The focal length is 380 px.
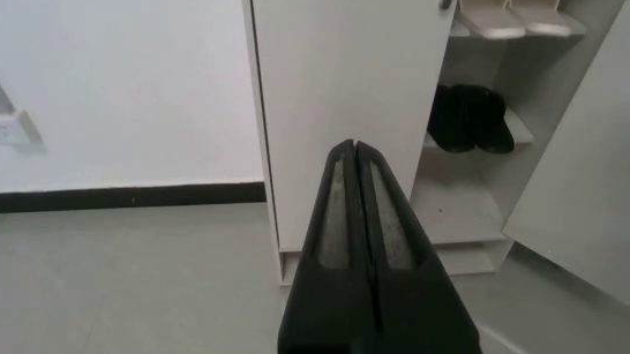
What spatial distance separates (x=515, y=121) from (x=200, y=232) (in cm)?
85.0

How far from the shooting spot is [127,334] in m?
0.871

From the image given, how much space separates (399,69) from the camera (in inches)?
21.92

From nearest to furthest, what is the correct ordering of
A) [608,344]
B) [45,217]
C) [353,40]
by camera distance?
[353,40] → [608,344] → [45,217]

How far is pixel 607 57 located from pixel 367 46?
383mm

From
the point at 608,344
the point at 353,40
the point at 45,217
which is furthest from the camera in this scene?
the point at 45,217

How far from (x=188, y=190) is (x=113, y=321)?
0.374m

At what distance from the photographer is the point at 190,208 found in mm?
1122

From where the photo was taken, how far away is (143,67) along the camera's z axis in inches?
33.31

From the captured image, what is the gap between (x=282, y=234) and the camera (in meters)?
0.794

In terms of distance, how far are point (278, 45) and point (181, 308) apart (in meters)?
0.695

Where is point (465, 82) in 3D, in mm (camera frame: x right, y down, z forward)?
(371, -235, 914)

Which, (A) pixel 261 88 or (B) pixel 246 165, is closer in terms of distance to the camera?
(A) pixel 261 88

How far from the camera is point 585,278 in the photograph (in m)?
0.774

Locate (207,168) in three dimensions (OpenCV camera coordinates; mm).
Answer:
(-303, -23, 1054)

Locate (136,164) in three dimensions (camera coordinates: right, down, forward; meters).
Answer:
(-0.485, -0.035, 1.025)

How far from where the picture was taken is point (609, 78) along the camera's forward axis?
578 millimetres

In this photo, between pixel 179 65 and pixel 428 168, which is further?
pixel 428 168

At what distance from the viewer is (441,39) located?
0.528 meters

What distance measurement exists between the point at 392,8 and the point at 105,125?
775 millimetres

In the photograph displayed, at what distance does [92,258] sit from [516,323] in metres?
1.088

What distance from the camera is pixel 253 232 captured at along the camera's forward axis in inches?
41.89

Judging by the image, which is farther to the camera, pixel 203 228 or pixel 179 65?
pixel 203 228
